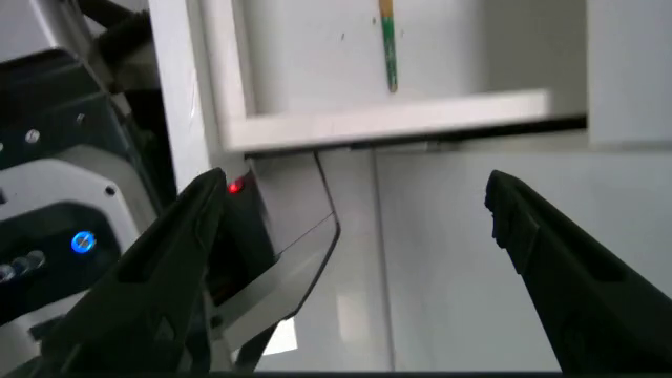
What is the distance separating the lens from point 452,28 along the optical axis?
31.4 cm

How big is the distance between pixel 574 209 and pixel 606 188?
0.026 meters

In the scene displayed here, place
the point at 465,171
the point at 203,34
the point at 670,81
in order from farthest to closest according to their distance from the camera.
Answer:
the point at 465,171 > the point at 203,34 > the point at 670,81

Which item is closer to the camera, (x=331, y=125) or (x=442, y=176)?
(x=331, y=125)

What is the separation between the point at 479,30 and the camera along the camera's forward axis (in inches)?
12.41

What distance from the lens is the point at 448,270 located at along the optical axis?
1.229 ft

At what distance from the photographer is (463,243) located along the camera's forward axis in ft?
1.095

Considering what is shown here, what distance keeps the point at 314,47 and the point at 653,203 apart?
0.281 metres

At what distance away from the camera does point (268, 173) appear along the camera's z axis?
0.489 meters

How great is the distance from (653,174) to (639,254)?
0.131 ft

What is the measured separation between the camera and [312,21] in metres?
0.329

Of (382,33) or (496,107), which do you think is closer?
(496,107)

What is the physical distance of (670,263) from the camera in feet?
0.499

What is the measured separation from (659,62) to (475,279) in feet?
0.758

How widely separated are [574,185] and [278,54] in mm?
269

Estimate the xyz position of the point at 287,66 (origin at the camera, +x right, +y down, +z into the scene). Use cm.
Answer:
(-4.5, -11.8, 33.6)

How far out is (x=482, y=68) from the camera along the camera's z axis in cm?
31.9

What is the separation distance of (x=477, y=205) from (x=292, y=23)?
0.797ft

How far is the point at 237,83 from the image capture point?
21.3 centimetres

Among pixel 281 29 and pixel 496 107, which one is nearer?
pixel 496 107

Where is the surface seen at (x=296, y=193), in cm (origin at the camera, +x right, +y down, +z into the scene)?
(-5.3, 0.9, 49.7)

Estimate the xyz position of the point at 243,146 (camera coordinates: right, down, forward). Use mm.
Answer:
(-58, -27, 221)

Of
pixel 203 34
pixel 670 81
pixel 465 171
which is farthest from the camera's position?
pixel 465 171
